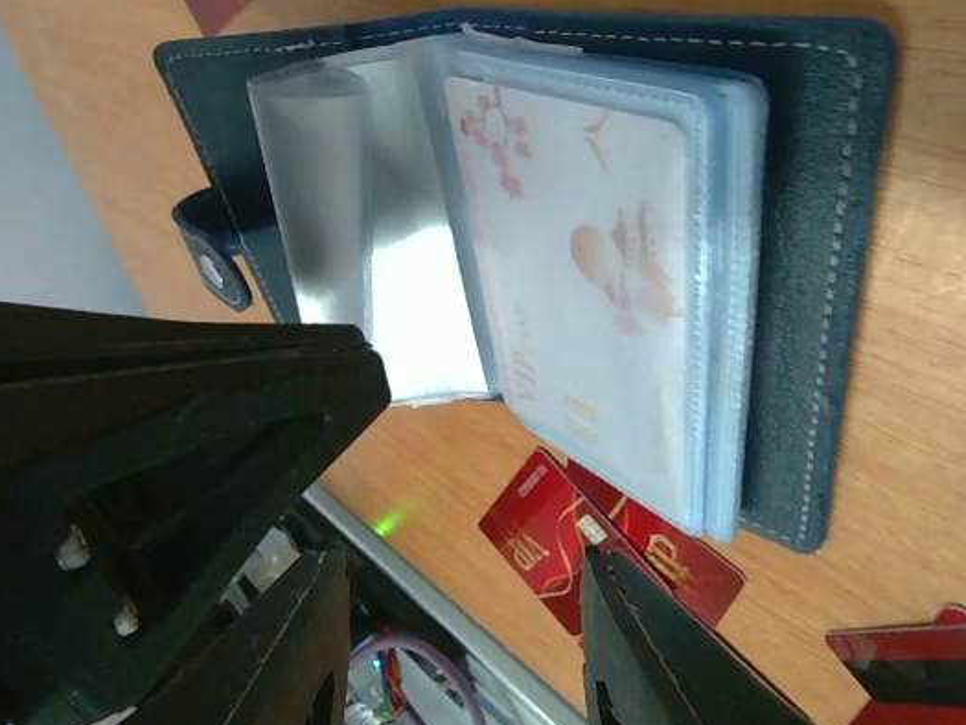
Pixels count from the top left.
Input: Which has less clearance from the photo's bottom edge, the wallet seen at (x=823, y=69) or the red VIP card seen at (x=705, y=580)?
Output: The red VIP card
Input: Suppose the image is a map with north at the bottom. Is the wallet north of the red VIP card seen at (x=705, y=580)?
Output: No
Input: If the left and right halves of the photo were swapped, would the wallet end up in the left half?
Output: Yes
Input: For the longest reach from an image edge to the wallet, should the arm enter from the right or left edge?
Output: Left
